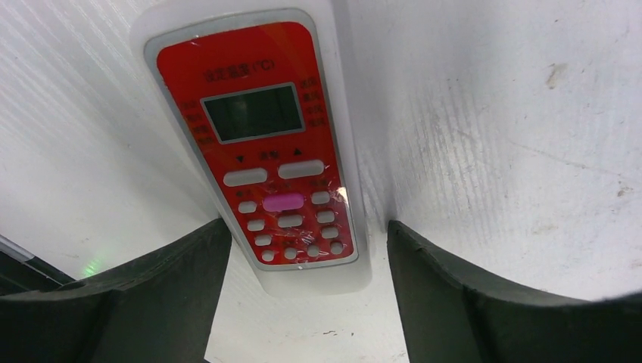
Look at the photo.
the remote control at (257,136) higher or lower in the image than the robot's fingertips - Higher
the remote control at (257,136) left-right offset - Left by 1.3 centimetres
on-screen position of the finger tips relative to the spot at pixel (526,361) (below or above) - Above
